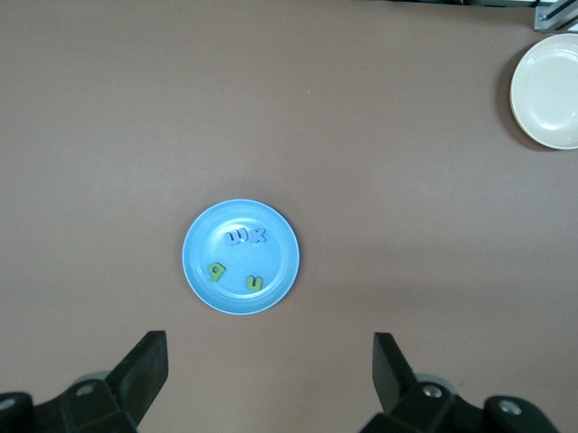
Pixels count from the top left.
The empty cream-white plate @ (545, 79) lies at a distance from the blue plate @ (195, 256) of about 69.5 centimeters.
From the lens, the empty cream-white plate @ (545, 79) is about 61.8 centimeters away.
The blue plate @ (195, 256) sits 61.1 centimeters from the camera.
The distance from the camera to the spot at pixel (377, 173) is 62.5 centimeters.
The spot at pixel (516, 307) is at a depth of 64.2 centimeters.
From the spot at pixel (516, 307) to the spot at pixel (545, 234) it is 14.3 centimeters.
